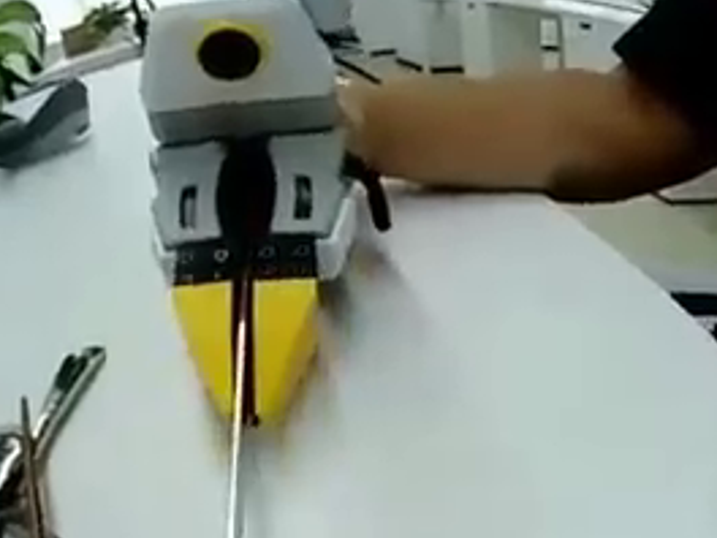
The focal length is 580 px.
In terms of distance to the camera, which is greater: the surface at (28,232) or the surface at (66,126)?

The surface at (66,126).

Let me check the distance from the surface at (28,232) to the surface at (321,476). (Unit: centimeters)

34.9 centimeters.

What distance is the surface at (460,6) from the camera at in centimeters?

314.4 centimeters.

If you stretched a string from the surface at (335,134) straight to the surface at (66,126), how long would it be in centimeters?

50.6 centimeters.

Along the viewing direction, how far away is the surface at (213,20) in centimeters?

19.4 centimeters.

